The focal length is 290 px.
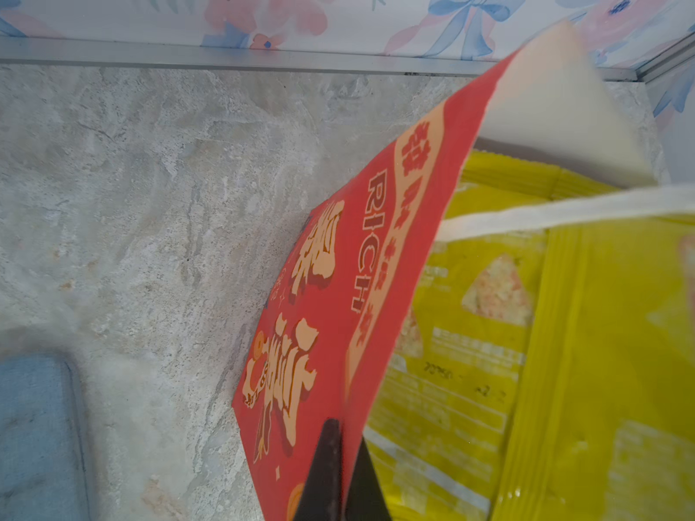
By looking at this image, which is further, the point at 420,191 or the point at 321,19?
the point at 321,19

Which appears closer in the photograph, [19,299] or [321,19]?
[19,299]

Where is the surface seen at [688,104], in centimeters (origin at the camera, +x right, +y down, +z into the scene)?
(65.8, -28.2, 57.7)

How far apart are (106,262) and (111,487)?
185 mm

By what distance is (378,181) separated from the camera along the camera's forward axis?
116 millimetres

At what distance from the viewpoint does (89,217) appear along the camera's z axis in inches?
10.67

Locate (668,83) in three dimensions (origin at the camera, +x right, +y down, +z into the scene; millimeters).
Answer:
(630, -326, 587)

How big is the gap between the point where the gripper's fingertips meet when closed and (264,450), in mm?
100

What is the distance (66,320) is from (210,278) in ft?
0.39

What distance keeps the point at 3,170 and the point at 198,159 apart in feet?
0.52

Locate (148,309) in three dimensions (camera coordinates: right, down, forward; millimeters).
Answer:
(-189, 43, 275)

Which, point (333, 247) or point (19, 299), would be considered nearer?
point (333, 247)

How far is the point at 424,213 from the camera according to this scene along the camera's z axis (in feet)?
0.25

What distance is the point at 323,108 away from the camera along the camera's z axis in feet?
1.19

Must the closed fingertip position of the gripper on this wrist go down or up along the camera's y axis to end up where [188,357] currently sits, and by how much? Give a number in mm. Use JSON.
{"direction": "down", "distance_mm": 34}

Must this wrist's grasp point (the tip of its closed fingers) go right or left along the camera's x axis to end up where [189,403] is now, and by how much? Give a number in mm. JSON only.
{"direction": "left", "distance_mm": 149}

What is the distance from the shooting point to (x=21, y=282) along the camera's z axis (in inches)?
9.79

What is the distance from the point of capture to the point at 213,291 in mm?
295

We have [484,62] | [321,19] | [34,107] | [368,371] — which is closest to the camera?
[368,371]

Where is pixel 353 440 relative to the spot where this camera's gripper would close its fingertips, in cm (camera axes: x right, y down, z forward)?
(0.3, -0.9, -1.7)

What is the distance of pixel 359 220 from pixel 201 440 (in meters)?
0.27

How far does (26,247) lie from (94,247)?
0.05 m

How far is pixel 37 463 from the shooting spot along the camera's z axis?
21.0 centimetres

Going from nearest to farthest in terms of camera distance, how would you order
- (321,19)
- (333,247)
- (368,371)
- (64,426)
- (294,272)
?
1. (368,371)
2. (333,247)
3. (294,272)
4. (64,426)
5. (321,19)

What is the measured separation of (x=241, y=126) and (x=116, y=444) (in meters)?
0.31

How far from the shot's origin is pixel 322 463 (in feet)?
0.24

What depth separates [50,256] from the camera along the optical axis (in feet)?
0.84
